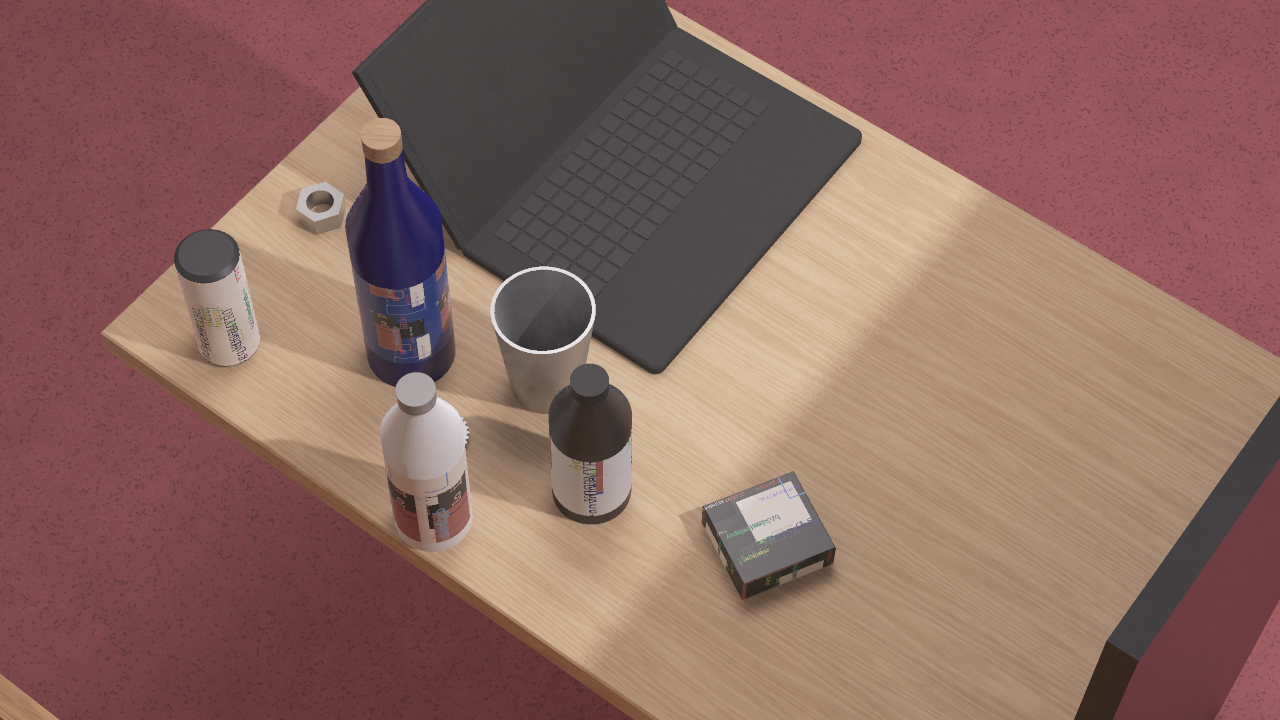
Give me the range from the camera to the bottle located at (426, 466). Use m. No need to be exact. It's roughly 1.8m from the lens.
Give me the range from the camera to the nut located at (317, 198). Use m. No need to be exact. It's roughly 2.0m from the lens.
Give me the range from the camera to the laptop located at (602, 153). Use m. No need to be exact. It's roughly 2.1m from the lens.
